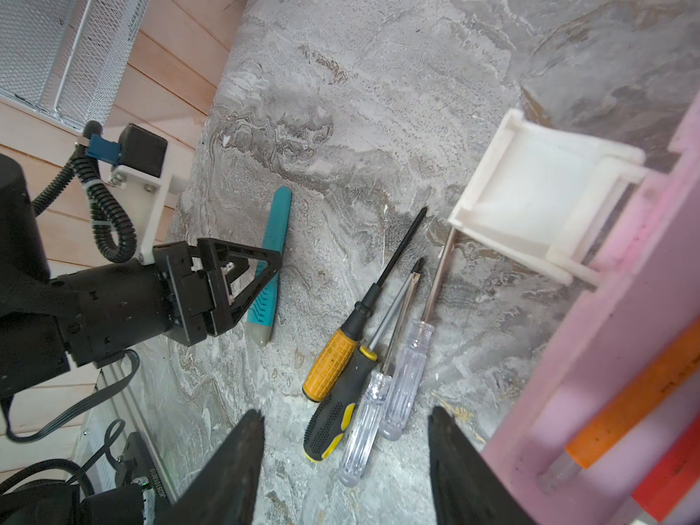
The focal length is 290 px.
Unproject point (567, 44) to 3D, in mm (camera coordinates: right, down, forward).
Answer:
(137, -129, 189)

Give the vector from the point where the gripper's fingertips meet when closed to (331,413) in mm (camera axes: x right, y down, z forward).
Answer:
(-9, 51, 115)

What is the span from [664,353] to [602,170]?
0.275 ft

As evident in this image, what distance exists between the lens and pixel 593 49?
18.0 centimetres

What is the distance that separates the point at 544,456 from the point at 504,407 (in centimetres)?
2.5

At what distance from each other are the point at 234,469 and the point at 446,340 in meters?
0.155

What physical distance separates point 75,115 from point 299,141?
294 mm

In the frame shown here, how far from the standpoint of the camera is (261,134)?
384mm

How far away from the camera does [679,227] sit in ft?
0.313

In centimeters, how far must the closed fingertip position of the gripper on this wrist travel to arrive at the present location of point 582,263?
10.1

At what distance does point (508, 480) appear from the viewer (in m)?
0.161

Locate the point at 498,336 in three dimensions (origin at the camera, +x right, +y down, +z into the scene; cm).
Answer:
(8.8, 4.1, 17.9)

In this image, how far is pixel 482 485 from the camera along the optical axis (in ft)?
0.213

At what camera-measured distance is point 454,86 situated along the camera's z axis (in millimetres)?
229

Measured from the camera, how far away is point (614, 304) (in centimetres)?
9.8

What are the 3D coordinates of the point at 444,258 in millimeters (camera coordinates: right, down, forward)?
(63, -3, 201)

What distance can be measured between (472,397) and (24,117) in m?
0.638

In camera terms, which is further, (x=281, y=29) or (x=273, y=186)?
(x=281, y=29)

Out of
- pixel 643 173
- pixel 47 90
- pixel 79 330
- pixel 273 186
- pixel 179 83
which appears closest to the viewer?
pixel 643 173

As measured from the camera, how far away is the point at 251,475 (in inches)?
3.22

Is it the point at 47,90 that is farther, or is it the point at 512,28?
the point at 47,90

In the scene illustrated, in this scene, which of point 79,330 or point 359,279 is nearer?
point 79,330

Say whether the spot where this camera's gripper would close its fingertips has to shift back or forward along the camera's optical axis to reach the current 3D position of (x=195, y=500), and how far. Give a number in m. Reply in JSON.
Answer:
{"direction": "back", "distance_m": 0.035}

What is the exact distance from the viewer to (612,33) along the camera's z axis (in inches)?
6.92

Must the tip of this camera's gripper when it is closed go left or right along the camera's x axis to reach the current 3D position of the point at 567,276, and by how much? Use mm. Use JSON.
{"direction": "right", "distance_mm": 84}

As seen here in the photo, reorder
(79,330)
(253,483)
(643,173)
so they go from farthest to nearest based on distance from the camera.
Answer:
(79,330) > (643,173) > (253,483)

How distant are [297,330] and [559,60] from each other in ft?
0.888
